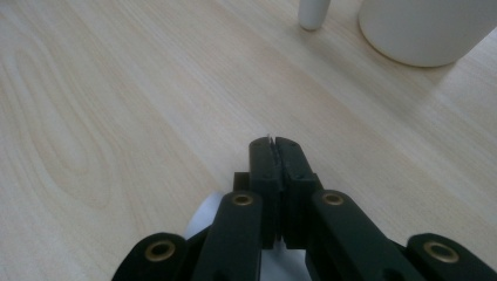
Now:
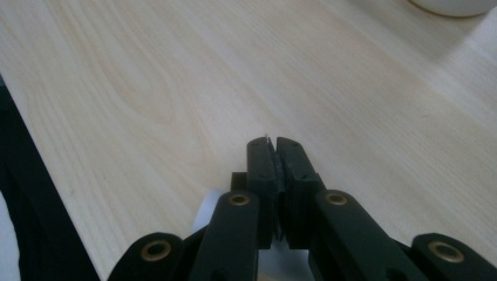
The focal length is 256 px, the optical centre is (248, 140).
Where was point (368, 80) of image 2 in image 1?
[331, 143]
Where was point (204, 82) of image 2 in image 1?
[147, 153]
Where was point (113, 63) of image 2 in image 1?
[46, 134]
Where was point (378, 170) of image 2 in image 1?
hidden
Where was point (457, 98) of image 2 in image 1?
[429, 163]
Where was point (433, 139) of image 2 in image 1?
[403, 215]
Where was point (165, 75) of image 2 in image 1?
[104, 146]
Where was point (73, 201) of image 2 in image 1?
out of view
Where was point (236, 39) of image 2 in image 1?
[186, 99]
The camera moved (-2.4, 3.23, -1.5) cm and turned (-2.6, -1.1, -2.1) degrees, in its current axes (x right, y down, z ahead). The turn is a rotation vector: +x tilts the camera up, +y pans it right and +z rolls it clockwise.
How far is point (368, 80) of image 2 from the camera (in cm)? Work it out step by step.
Match in image 1: (331, 143)
Lens distortion: small
Without the rotation = (331, 143) rotated by (2.6, 1.1, 2.1) degrees = (337, 135)
Shift in y = 135 − 80 = 55 px
Pixels from centre = 135 − 140 = -5 px
Depth = (focal length × move down − pixels from centre × move ahead) / shift = (256 × 3.23 − (-5) × (-1.5)) / 55 = (826.88 − 7.5) / 55 = 819.38 / 55 = 14.9 cm
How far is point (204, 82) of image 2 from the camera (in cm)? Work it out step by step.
Match in image 1: (147, 153)
Lens distortion: small
Without the rotation = (147, 153) rotated by (2.6, 1.1, 2.1) degrees = (153, 138)
Shift in y = 138 − 82 = 56 px
Pixels from centre = 138 − 140 = -2 px
Depth = (focal length × move down − pixels from centre × move ahead) / shift = (256 × 3.23 − (-2) × (-1.5)) / 56 = (826.88 − 3) / 56 = 823.88 / 56 = 14.7 cm
